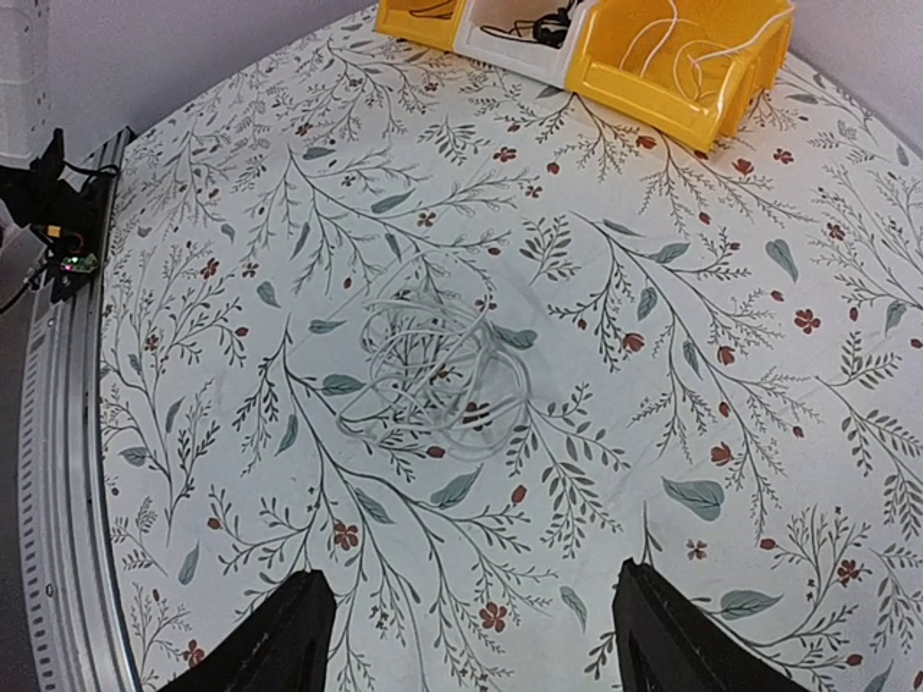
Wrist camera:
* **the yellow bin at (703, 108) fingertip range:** 30.8 centimetres
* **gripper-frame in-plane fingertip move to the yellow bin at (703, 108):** 15.4 centimetres to the right; 11.0 centimetres up
